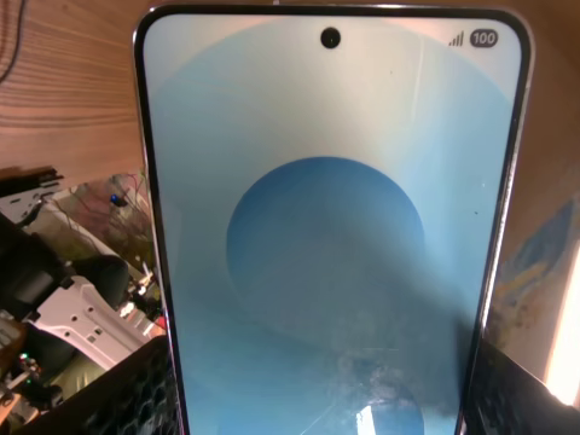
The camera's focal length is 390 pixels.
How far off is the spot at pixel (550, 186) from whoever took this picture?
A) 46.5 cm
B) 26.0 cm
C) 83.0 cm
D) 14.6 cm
C

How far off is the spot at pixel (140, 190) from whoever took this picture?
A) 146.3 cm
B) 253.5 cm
B

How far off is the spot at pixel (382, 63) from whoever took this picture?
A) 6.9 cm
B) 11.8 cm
A

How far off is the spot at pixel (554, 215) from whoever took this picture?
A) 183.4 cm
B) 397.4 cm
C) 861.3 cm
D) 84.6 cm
D

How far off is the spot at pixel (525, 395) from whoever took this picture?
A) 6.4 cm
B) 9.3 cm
A

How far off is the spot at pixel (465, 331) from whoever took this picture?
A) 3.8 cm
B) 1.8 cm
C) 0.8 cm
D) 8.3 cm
D

